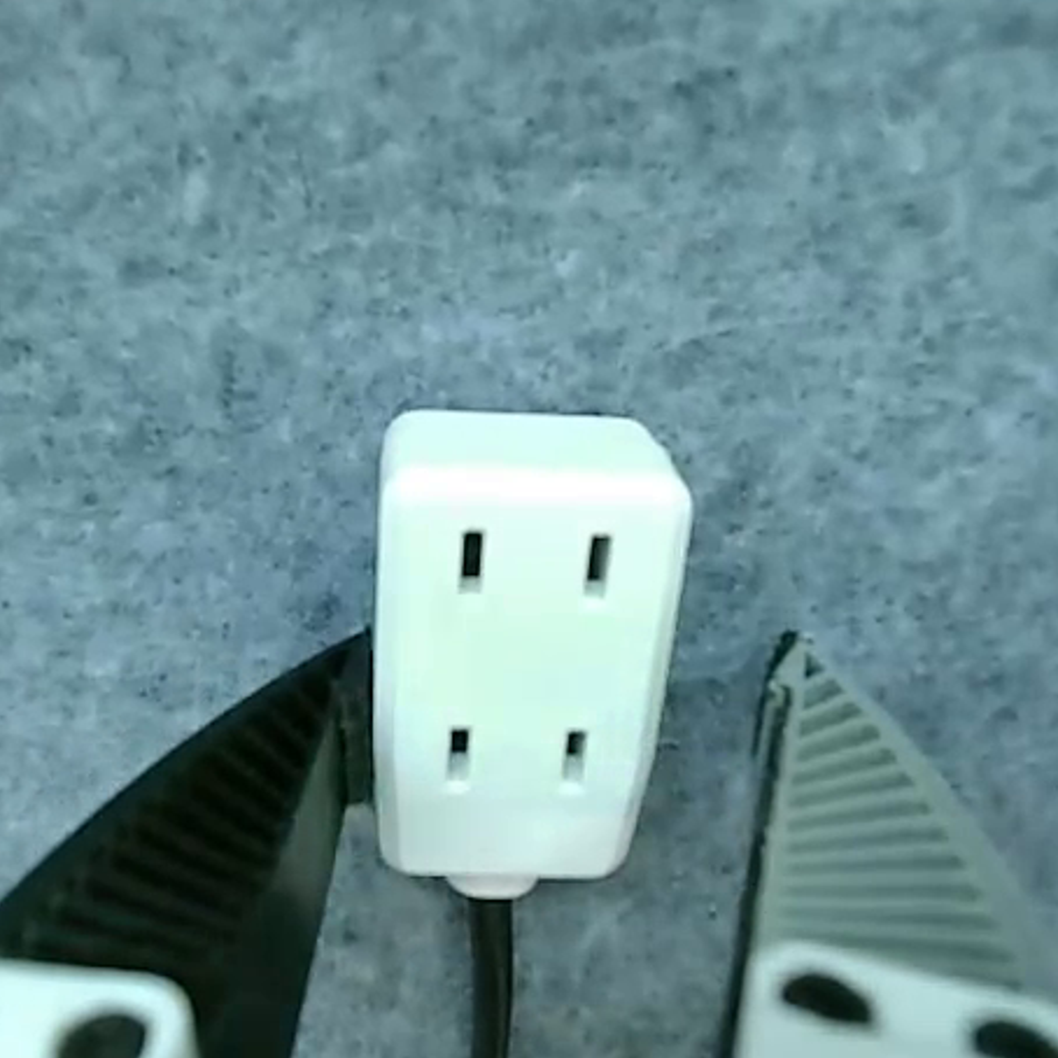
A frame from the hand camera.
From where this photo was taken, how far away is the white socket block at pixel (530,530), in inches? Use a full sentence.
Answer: The camera sees the white socket block at pixel (530,530) at a depth of 3.9 inches.
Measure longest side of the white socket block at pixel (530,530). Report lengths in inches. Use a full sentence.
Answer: The span of the white socket block at pixel (530,530) along its longest direction is 2.2 inches.
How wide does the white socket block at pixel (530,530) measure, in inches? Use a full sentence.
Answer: A grasp on the white socket block at pixel (530,530) requires a jaw opening of about 1.2 inches.
